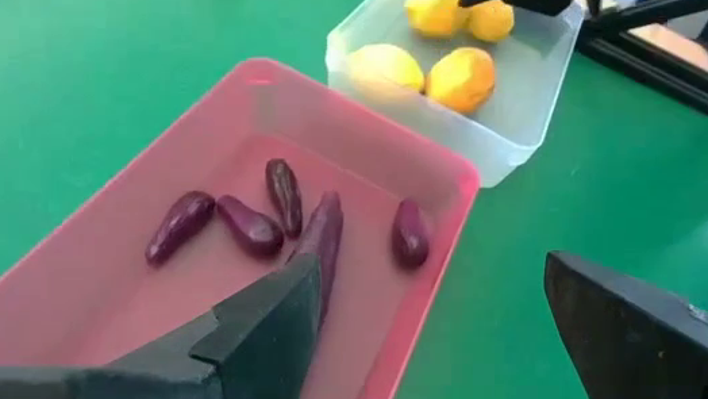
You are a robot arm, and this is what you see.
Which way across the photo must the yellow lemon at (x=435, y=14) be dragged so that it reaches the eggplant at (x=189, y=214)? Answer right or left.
Left

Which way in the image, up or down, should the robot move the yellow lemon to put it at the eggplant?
Down

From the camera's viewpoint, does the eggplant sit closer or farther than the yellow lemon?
Closer

